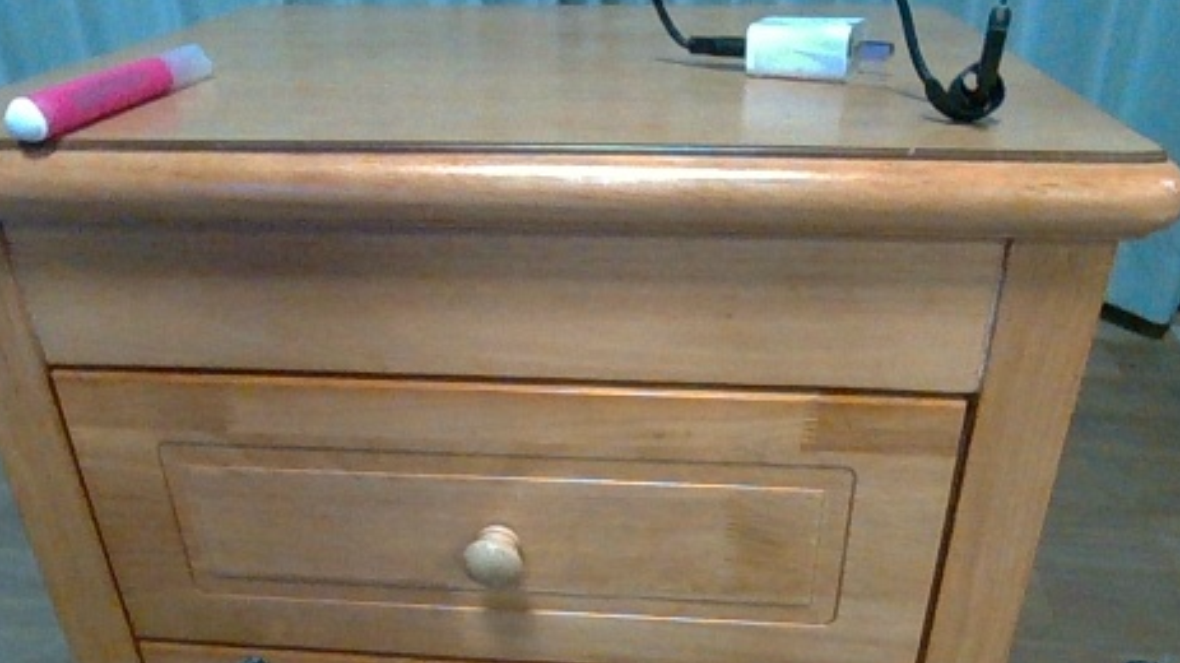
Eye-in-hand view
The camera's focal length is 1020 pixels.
1. wondering how long the top drawer near (755, 312) is
Answer in centimeters.
Roughly 37.5 centimetres.
2. Guess how far the pink marker is from the lens. Answer in centimeters.
Around 36.9 centimetres.
